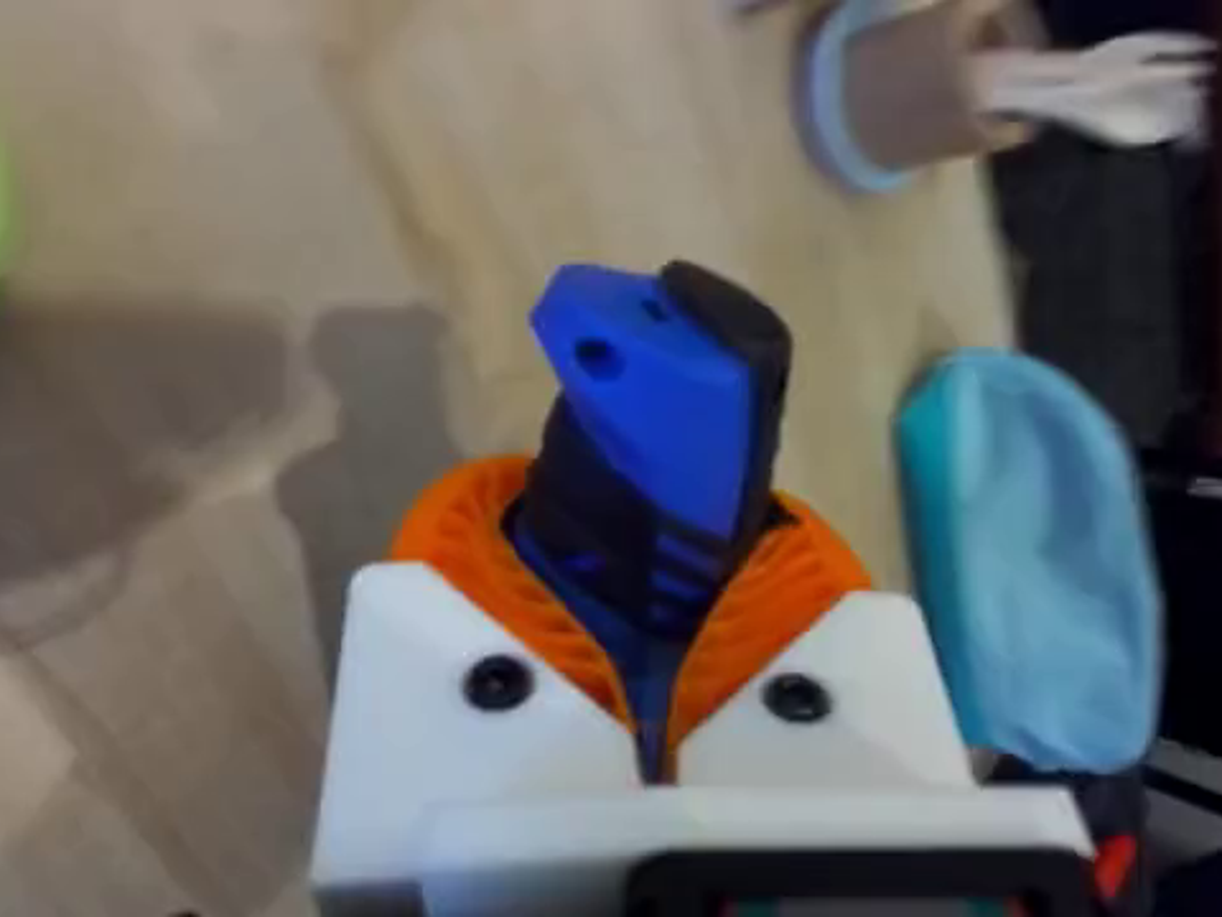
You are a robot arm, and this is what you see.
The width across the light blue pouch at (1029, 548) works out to 10 cm.
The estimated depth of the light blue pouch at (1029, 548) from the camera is 43 cm.
